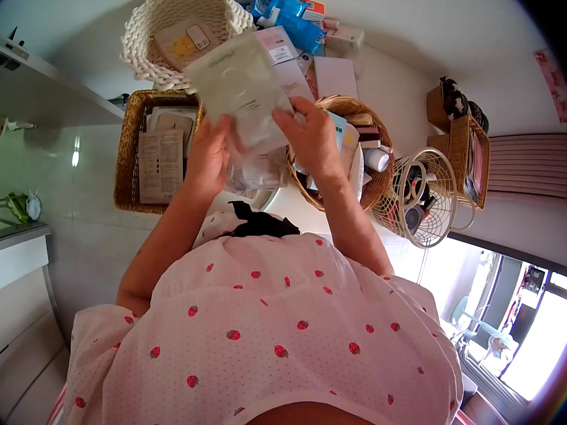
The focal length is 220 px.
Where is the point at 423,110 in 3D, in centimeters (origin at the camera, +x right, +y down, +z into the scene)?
(47.4, -32.9, 55.5)

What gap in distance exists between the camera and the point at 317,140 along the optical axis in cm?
24.3

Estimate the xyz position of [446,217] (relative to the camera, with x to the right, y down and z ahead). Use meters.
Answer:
(0.438, 0.014, 0.463)

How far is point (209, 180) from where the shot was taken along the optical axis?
0.858 feet

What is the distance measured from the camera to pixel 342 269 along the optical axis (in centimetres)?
22.6

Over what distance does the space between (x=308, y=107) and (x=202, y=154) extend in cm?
14.4

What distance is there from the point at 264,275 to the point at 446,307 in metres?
3.588

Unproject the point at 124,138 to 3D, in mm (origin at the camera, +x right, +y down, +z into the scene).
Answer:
(-318, -153, 336)

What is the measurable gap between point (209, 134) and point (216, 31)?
0.357 meters

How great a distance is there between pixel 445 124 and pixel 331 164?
0.596m

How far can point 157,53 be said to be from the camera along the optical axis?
36.8 centimetres

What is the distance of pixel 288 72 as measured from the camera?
1.359 feet

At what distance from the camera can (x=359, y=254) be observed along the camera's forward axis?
0.281 metres

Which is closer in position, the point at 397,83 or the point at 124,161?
the point at 124,161

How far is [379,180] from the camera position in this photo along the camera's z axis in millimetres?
464

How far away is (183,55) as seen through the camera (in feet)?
1.209

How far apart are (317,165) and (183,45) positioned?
440 millimetres

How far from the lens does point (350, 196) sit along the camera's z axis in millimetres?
271

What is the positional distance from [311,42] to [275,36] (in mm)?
85
